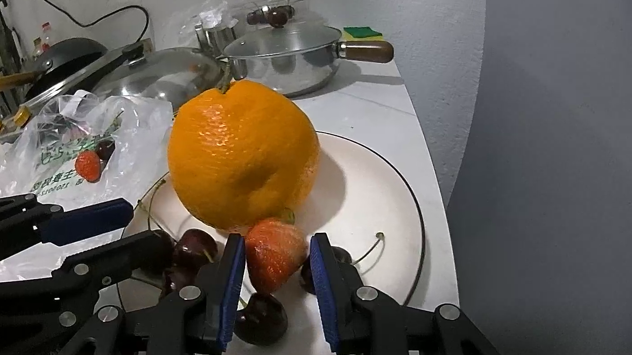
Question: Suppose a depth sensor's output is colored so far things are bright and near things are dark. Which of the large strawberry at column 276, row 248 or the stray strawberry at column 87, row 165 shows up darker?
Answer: the large strawberry

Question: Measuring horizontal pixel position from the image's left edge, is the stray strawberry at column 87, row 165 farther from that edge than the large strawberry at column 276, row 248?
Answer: no

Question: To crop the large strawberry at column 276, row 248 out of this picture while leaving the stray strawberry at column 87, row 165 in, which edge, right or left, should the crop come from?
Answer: right

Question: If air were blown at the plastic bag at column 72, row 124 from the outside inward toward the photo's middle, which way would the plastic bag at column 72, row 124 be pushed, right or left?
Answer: right

